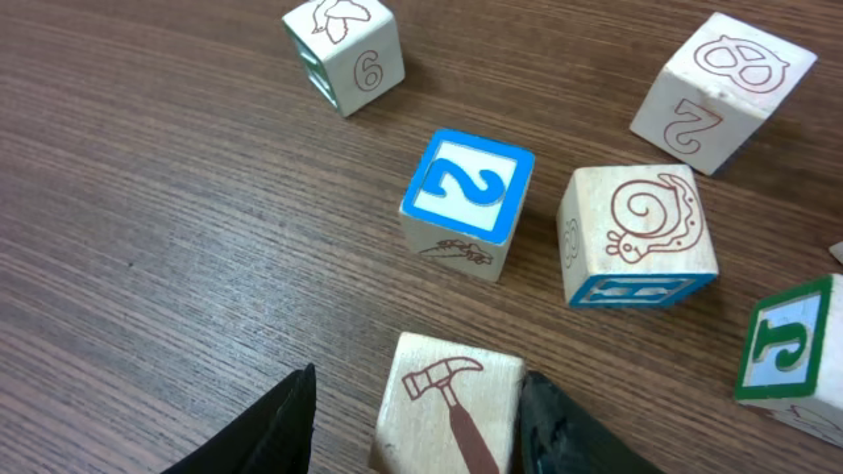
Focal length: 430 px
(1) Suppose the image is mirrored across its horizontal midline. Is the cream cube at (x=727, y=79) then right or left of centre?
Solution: Right
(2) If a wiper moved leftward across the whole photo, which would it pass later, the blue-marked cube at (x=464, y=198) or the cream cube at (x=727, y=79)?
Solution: The blue-marked cube
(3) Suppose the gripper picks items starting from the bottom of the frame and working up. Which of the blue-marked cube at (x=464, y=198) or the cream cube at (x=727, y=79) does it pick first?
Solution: The blue-marked cube
